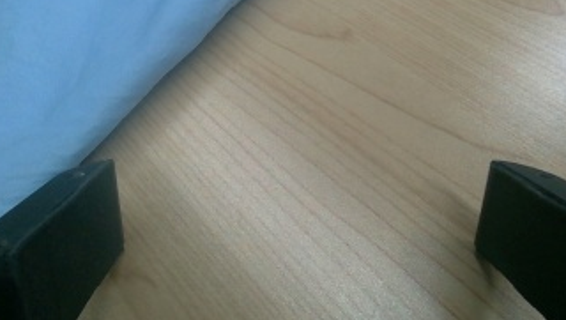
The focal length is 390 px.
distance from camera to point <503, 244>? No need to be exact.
Roughly 0.08 m.
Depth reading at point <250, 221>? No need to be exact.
Roughly 0.10 m.
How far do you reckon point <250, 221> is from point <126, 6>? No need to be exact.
Roughly 0.08 m.
